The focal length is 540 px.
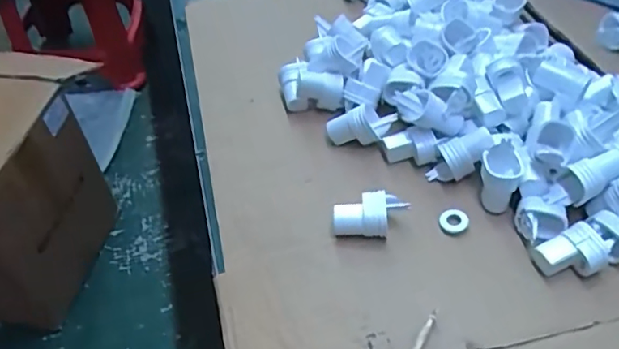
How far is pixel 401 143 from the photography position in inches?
19.39

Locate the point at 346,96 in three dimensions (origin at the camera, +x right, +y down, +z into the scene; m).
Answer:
(0.036, -0.075, 0.525)

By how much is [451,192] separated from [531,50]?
0.169 m

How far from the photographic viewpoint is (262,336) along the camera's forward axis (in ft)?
1.306

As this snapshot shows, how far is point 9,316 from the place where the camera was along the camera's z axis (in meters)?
1.178

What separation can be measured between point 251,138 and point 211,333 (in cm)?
70.3

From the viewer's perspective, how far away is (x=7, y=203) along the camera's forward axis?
1000 millimetres

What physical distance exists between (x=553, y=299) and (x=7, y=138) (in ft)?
3.184

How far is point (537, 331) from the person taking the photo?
1.272 ft

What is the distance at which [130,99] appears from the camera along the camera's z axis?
1641mm

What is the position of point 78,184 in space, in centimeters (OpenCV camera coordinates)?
(-47.5, 2.1, 111.8)

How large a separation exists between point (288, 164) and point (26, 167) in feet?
2.353

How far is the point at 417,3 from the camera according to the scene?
0.613 m

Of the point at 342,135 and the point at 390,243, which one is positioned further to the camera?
the point at 342,135

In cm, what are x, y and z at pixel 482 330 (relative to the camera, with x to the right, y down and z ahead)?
(12.3, 11.1, 38.7)

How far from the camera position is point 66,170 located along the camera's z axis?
1091 millimetres

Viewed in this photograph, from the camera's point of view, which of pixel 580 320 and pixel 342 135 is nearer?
pixel 580 320

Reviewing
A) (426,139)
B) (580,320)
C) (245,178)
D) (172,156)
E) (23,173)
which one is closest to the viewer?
(580,320)

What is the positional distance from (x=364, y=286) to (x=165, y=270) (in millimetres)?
954

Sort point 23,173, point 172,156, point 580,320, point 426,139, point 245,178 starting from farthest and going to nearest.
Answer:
point 172,156, point 23,173, point 245,178, point 426,139, point 580,320

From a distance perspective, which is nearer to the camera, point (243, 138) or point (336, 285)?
point (336, 285)

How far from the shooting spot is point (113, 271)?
50.58 inches

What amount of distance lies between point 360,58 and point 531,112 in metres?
0.167
